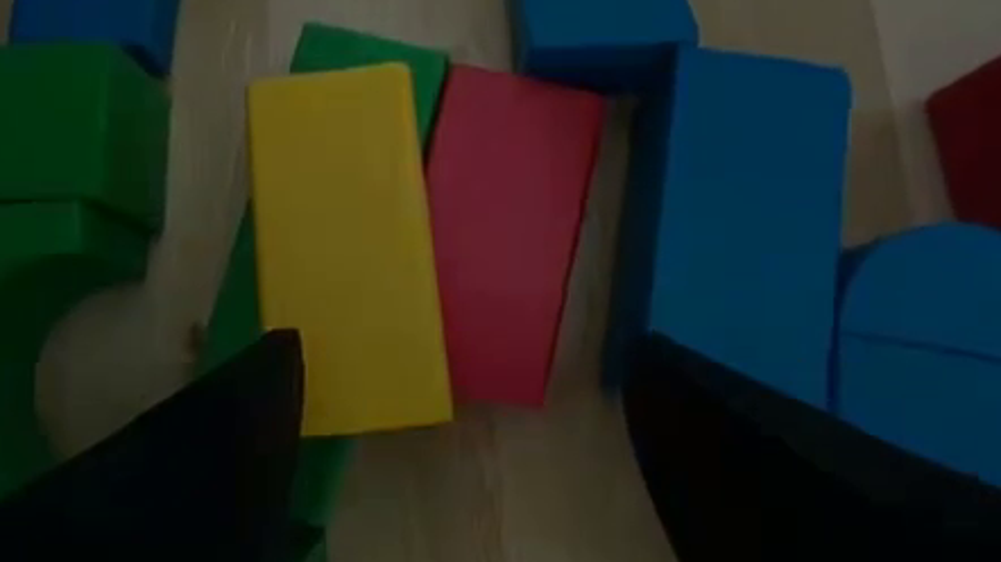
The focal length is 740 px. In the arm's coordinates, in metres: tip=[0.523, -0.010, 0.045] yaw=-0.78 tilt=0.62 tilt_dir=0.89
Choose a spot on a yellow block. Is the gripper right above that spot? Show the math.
Yellow block: pixel (349, 245)
Spot straight below the gripper: (470, 372)
Gap right in the image ≈ -0.020 m
Gap up in the image ≈ 0.020 m
Image right, in the arm's axes = (cos(yaw), sin(yaw)) = (cos(-0.78), sin(-0.78)) = (0.711, -0.703)
Image up, in the arm's axes = (-sin(yaw), cos(yaw)) = (0.703, 0.711)
Move = gap right · image right + gap up · image up = -0.020 · (0.711, -0.703) + 0.020 · (0.703, 0.711) = (0.000, 0.028) m
Goal = tip + move = (0.523, -0.010) + (0.000, 0.028) = (0.523, 0.018) m
Distance to move = √(0.000² + 0.028²) = 0.028 m
Lined up (within 0.02 m)? 0.028 ≥ 0.02, so no
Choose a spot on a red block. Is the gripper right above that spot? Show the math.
Red block: pixel (510, 227)
Spot straight below the gripper: (470, 372)
Gap right in the image ≈ 0.008 m
Gap up in the image ≈ 0.026 m
Image right, in the arm's axes = (cos(yaw), sin(yaw)) = (cos(-0.78), sin(-0.78)) = (0.711, -0.703)
Image up, in the arm's axes = (-sin(yaw), cos(yaw)) = (0.703, 0.711)
Move = gap right · image right + gap up · image up = 0.008 · (0.711, -0.703) + 0.026 · (0.703, 0.711) = (0.024, 0.013) m
Goal = tip + move = (0.523, -0.010) + (0.024, 0.013) = (0.547, 0.003) m
Distance to move = √(0.024² + 0.013²) = 0.027 m
Lined up (within 0.02 m)? 0.027 ≥ 0.02, so no
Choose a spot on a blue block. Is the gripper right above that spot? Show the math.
Blue block: pixel (739, 216)
Spot straight below the gripper: (470, 372)
Gap right in the image ≈ 0.045 m
Gap up in the image ≈ 0.023 m
Image right, in the arm's axes = (cos(yaw), sin(yaw)) = (cos(-0.78), sin(-0.78)) = (0.711, -0.703)
Image up, in the arm's axes = (-sin(yaw), cos(yaw)) = (0.703, 0.711)
Move = gap right · image right + gap up · image up = 0.045 · (0.711, -0.703) + 0.023 · (0.703, 0.711) = (0.048, -0.015) m
Goal = tip + move = (0.523, -0.010) + (0.048, -0.015) = (0.571, -0.025) m
Distance to move = √(0.048² + (-0.015)²) = 0.050 m
Lined up (within 0.02 m)? 0.050 ≥ 0.02, so no
